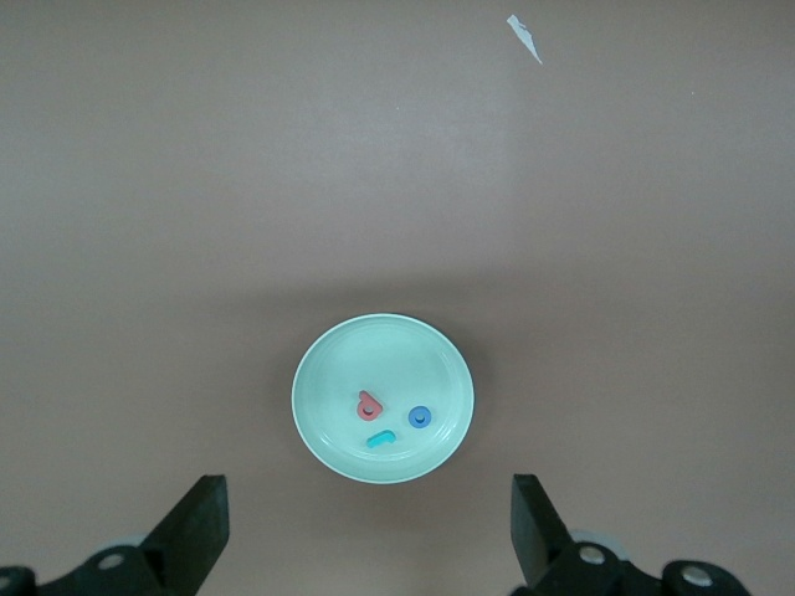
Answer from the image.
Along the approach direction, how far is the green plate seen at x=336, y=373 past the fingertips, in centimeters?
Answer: Looking down the gripper's axis, the fingertips are behind the green plate seen at x=336, y=373 by 37.2 centimeters.
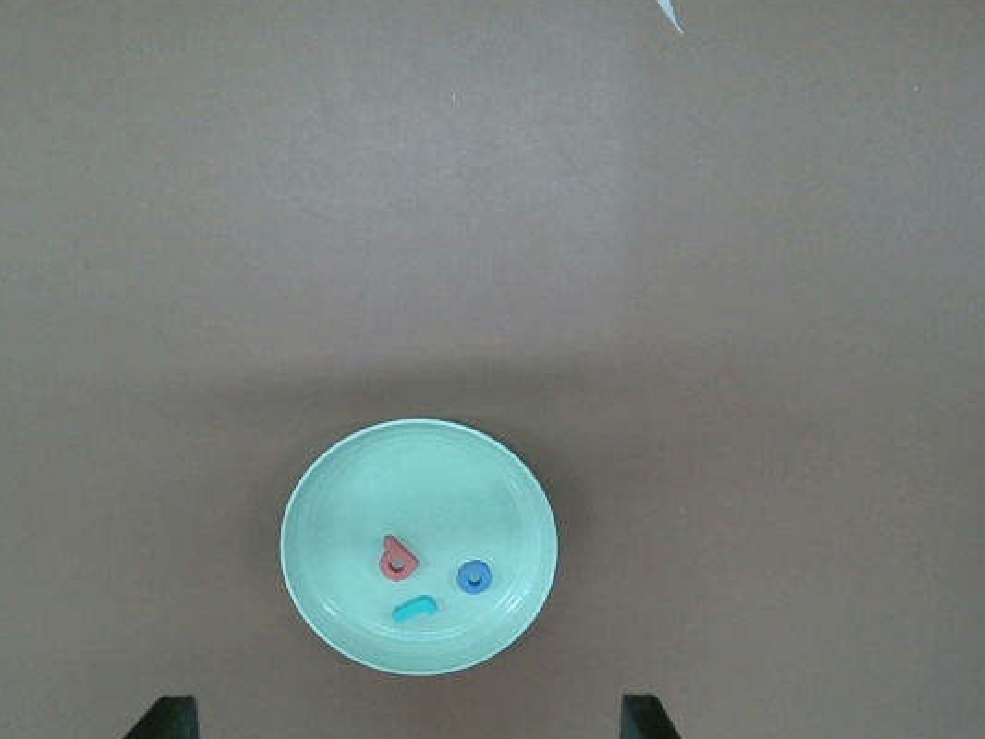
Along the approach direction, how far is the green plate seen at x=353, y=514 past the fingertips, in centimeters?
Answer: Looking down the gripper's axis, the fingertips are behind the green plate seen at x=353, y=514 by 36.3 centimeters.
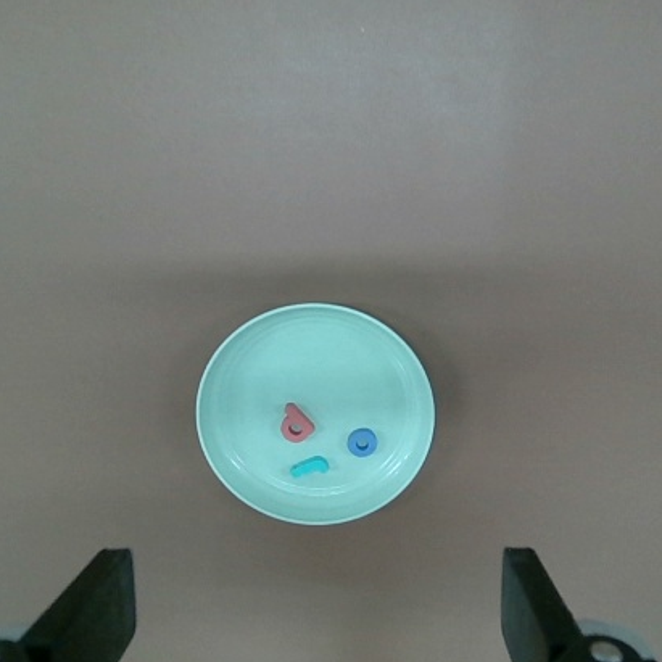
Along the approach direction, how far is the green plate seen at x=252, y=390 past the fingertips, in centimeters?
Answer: Looking down the gripper's axis, the fingertips are behind the green plate seen at x=252, y=390 by 37.0 centimeters.
